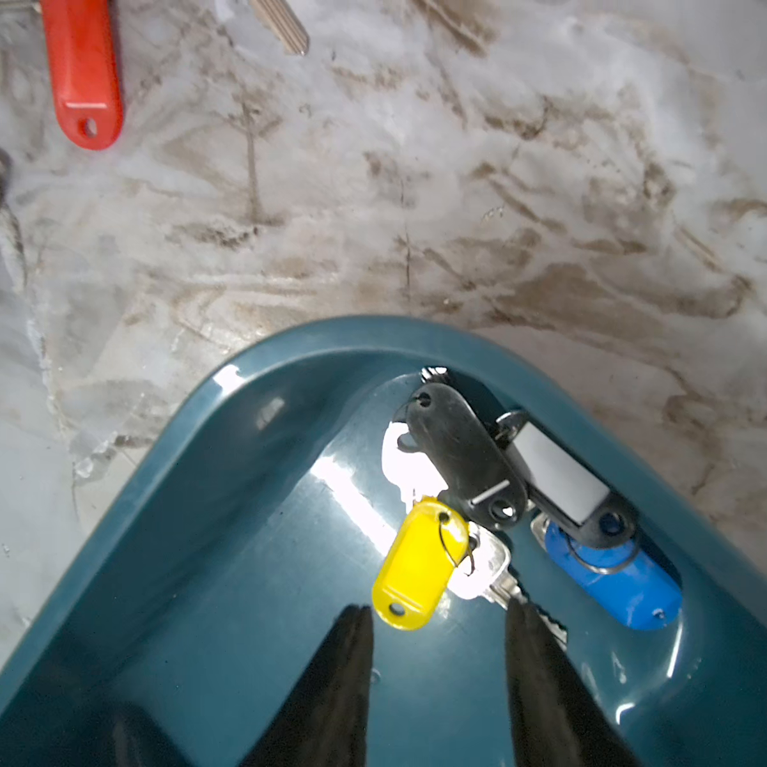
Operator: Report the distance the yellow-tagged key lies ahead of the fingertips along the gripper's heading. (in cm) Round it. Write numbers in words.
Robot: Four centimetres.
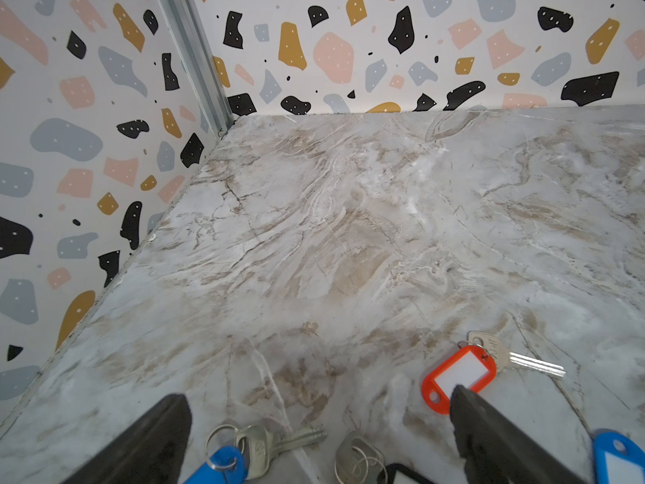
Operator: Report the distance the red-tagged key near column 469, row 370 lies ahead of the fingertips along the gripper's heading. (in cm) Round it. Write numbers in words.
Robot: Five centimetres.
